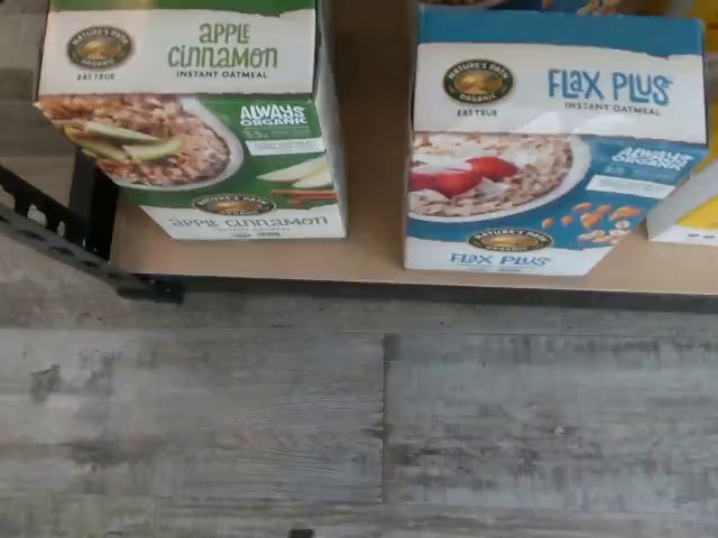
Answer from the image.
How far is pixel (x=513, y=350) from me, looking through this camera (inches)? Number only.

21.5

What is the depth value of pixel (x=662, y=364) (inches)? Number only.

21.2

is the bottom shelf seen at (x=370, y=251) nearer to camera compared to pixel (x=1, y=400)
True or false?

true

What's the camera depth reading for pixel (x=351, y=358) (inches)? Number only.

21.7

